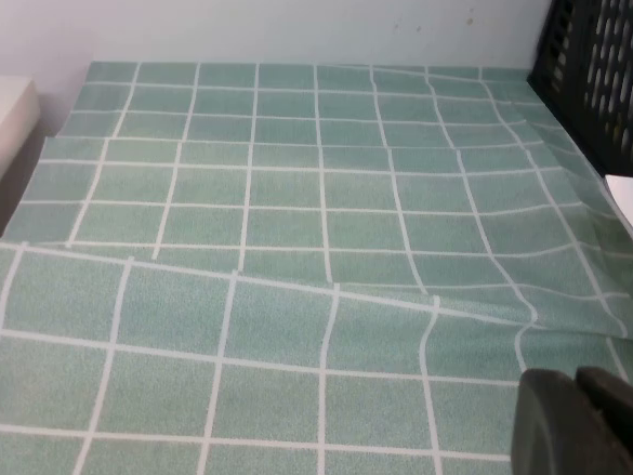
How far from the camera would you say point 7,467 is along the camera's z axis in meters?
0.26

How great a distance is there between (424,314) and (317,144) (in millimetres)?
199

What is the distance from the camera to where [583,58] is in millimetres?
493

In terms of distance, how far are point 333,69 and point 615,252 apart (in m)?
0.29

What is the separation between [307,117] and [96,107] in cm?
15.8

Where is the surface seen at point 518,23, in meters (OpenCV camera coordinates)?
(0.169, -0.179, 0.557)

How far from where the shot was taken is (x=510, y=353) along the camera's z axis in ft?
1.05

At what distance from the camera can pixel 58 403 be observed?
0.28 metres

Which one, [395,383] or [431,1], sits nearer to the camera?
[395,383]

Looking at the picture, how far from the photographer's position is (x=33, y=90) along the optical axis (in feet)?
1.78

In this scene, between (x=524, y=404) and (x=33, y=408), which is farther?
(x=33, y=408)

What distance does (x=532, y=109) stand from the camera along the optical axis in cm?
53.5

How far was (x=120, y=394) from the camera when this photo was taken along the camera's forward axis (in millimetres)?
286

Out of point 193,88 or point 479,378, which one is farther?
point 193,88

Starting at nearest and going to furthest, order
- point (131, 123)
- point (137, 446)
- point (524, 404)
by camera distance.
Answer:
point (524, 404), point (137, 446), point (131, 123)

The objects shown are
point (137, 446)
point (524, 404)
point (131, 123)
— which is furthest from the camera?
point (131, 123)

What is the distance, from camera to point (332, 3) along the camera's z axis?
1.765 feet

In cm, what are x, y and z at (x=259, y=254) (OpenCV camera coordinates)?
(-3.3, 1.0, 37.6)

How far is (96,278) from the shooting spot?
307 mm

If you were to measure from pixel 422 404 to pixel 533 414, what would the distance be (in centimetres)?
19.5

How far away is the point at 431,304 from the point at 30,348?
183 mm

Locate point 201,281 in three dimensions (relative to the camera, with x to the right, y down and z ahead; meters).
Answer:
(-0.054, 0.021, 0.307)
